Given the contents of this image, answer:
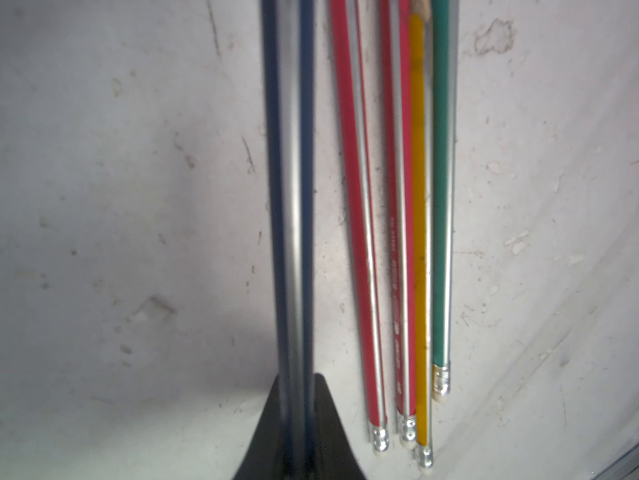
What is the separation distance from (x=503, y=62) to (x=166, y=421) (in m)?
0.156

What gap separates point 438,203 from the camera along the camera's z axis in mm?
90

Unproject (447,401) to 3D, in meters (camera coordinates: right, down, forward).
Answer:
(0.059, 0.070, 0.130)

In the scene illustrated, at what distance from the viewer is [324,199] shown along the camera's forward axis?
0.083m

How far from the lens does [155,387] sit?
84 mm

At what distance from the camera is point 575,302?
5.37 inches

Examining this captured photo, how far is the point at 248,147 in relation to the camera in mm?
72

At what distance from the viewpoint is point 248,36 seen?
6.5 cm

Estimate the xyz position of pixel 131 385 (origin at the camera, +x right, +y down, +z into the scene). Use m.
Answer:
(-0.059, 0.043, 0.082)

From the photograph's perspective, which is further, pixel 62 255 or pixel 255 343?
pixel 255 343

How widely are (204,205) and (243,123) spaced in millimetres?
23

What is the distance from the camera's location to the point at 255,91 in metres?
0.069

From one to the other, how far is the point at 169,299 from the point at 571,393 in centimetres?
21.2

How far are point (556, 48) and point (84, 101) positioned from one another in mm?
140

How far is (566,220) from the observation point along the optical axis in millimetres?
118

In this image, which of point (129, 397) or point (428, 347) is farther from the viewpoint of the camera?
point (428, 347)

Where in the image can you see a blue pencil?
(292, 208)

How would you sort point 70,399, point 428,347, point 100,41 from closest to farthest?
point 100,41
point 70,399
point 428,347
